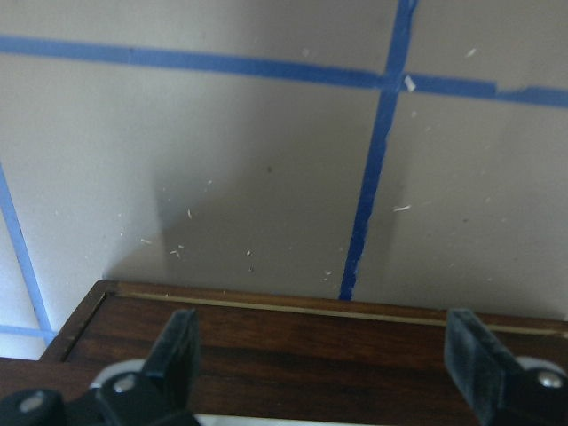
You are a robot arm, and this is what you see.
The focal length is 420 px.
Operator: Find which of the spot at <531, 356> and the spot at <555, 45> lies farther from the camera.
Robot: spot at <531, 356>
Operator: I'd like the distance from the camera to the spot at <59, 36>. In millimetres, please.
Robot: 220
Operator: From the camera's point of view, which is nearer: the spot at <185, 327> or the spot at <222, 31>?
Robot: spot at <185, 327>
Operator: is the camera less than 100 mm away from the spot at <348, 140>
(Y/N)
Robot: N
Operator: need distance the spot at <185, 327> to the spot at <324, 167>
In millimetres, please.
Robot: 144
